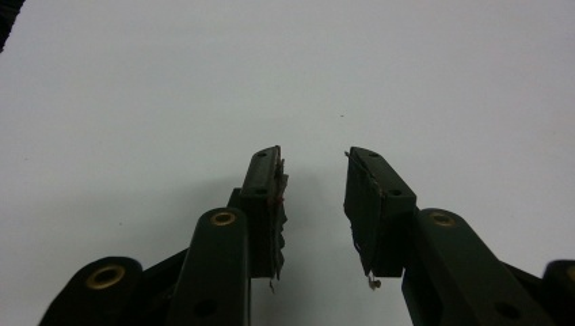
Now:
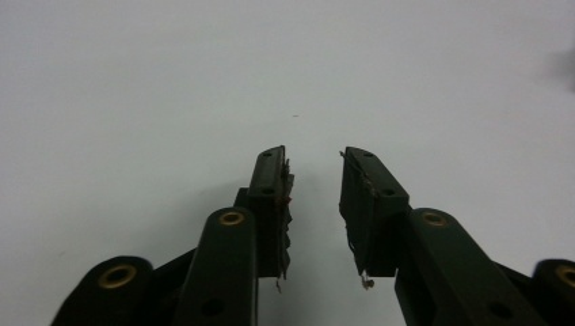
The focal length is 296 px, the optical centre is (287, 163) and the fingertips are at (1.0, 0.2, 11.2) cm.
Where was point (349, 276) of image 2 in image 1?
[357, 276]
